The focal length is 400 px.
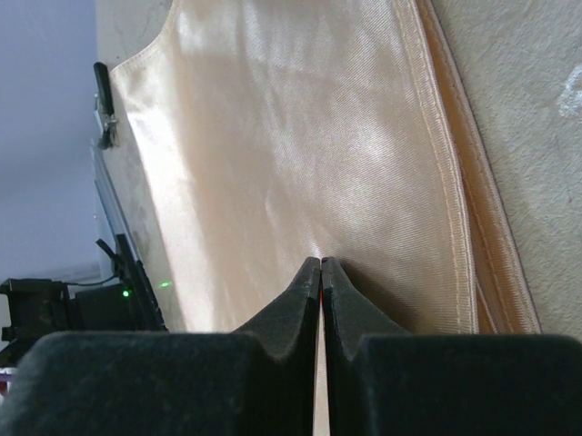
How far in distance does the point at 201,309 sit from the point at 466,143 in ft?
0.804

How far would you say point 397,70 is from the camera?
108 millimetres

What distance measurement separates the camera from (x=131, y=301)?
472 mm

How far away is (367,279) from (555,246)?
0.062 metres

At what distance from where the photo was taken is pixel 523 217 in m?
0.087

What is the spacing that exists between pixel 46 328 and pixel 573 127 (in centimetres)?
47.6

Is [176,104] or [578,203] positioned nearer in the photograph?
[578,203]

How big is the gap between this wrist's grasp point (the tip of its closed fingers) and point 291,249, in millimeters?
29

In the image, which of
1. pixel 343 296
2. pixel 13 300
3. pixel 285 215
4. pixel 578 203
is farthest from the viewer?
pixel 13 300

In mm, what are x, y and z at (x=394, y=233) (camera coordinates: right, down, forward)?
(32, 5, 119)

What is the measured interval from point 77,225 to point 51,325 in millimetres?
356

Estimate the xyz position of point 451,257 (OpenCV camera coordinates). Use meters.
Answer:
(0.043, 0.011, 0.101)

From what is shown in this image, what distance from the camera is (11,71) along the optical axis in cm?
53.2

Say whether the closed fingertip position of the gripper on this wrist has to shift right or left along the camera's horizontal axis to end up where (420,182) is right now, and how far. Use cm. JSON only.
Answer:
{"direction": "right", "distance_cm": 2.4}

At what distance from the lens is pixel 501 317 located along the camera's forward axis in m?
0.093

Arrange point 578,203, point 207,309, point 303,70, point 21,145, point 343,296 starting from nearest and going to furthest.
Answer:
point 578,203, point 343,296, point 303,70, point 207,309, point 21,145

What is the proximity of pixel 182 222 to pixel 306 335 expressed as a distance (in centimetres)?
23.9

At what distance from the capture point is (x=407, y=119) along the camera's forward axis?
0.108 m

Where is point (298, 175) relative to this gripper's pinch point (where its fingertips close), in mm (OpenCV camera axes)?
(-8, -35, 12)

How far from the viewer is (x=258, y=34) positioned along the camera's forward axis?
0.562 ft

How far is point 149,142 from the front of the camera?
32.3 cm

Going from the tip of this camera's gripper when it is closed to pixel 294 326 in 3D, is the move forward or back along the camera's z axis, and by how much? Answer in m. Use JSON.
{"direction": "back", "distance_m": 0.067}

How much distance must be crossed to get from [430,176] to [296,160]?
6.8cm

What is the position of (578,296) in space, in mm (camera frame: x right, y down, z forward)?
(62, 17, 79)

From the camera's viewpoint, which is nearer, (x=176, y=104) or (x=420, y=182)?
(x=420, y=182)

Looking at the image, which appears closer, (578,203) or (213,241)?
(578,203)

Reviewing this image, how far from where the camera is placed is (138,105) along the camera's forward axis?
12.92 inches
